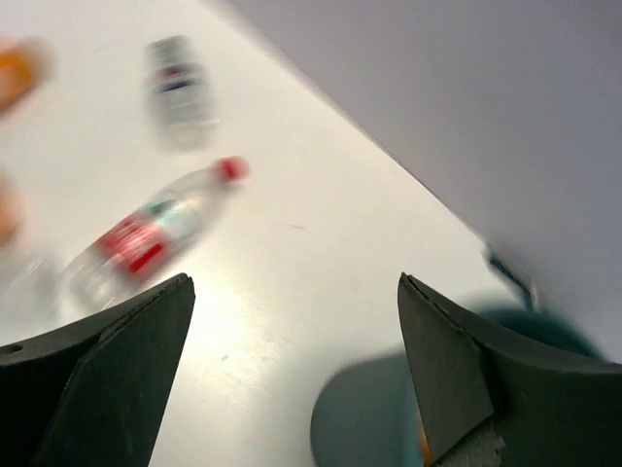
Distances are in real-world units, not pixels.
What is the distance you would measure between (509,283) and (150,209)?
573 millimetres

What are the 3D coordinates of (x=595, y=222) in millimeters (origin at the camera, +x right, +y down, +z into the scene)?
(392, -24, 519)

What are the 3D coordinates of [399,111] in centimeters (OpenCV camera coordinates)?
(13.4, -19.3, 57.2)

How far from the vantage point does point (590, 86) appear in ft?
1.367

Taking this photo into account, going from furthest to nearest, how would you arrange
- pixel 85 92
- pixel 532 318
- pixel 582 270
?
pixel 582 270 → pixel 85 92 → pixel 532 318

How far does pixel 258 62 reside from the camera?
0.596 m

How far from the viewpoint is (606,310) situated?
1.970ft

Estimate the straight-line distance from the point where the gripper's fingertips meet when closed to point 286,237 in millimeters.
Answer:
369

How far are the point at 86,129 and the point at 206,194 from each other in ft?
0.536

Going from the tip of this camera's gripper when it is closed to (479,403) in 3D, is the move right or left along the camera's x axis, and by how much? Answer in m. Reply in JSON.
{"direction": "right", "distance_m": 0.040}

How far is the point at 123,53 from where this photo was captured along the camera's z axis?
0.516m

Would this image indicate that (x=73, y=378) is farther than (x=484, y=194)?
No

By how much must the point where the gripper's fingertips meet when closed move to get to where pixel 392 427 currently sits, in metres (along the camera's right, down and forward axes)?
(0.064, 0.118, 0.122)

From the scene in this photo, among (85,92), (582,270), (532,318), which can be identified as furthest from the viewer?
(582,270)

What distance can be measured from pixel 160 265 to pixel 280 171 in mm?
210

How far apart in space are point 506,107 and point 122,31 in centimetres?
52.9

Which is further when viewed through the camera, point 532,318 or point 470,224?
point 470,224

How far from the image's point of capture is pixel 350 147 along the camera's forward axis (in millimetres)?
609

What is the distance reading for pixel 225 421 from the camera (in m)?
0.416

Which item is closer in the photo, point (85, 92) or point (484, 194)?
point (85, 92)

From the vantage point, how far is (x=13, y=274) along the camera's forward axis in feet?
1.275

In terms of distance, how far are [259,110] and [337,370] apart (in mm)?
385

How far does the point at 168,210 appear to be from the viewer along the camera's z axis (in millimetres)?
406

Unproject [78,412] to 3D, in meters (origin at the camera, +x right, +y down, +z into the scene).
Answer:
(-0.047, 0.035, 0.077)

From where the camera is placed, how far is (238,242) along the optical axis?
1.607ft

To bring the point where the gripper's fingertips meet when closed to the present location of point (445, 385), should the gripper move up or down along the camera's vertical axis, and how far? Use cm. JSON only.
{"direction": "down", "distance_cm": 2.0}

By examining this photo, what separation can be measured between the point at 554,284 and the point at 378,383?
1.519 ft
